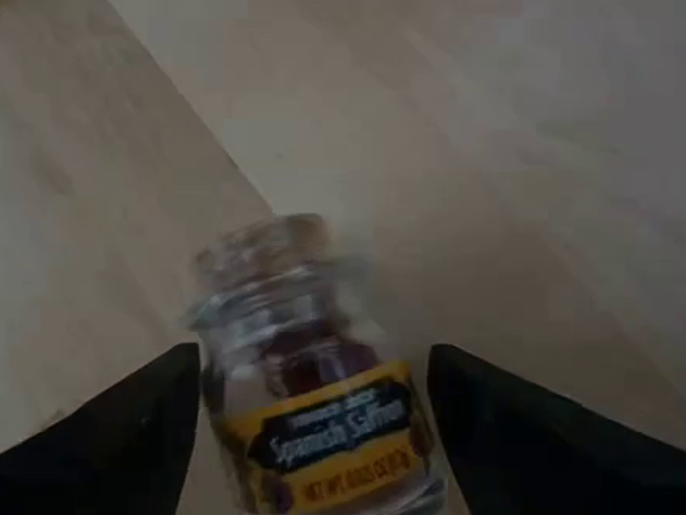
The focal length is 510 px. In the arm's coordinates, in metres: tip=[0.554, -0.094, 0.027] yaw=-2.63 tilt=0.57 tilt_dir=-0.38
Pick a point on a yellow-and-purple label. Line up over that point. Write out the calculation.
Yellow-and-purple label: at (310, 409)
Spot straight below the gripper: (323, 368)
Offset right in the picture ≈ 0.006 m (as if seen from straight overhead; perspective puts the point's pixel left of the landing spot)
Offset up in the picture ≈ -0.003 m
Picture right, in the arm's axes = (cos(yaw), sin(yaw)) = (cos(-2.63), sin(-2.63)) = (-0.872, -0.490)
Picture up, in the arm's axes = (-sin(yaw), cos(yaw)) = (0.490, -0.872)
Move = offset right × picture right + offset up × picture up = 0.006 × (-0.872, -0.490) + (-0.003) × (0.490, -0.872) = (-0.007, 0.000) m
Target = tip + move = (0.554, -0.094) + (-0.007, 0.000) = (0.547, -0.094) m
Distance to move = √((-0.007)² + 0.000²) = 0.007 m
Lined up before the move (within 0.02 m)? 0.007 < 0.02, so yes
